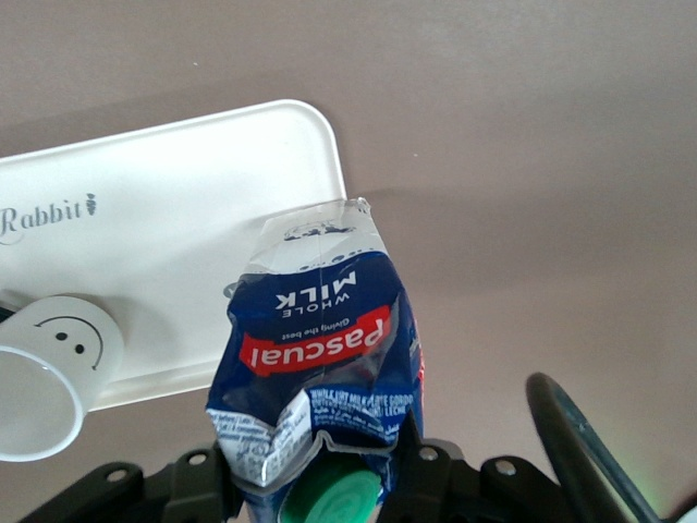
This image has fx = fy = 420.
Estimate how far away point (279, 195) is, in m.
0.327
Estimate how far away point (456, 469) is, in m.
0.114
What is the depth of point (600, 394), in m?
0.439
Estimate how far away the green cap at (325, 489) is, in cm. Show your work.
Real size ≈ 2.5 cm
Edge pixels: (291, 489), (380, 489)
Apparent size = 380 − 291 = 89 px
Distance = focal length × real size ÷ apparent size = 420 × 2.5 ÷ 89 = 11.8 cm
